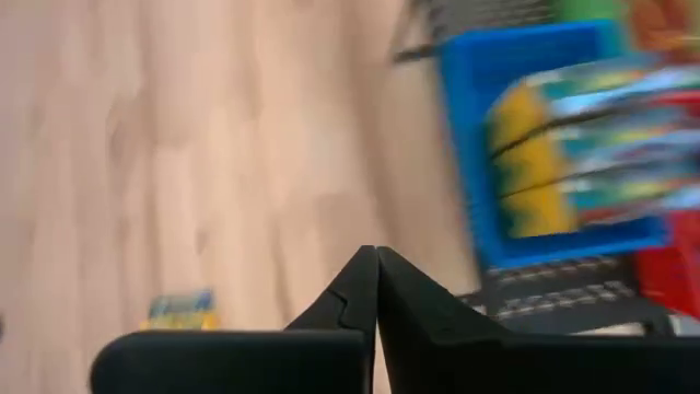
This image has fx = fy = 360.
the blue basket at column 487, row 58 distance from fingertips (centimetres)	21
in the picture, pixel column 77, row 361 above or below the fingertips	below
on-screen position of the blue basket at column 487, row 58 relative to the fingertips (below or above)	above
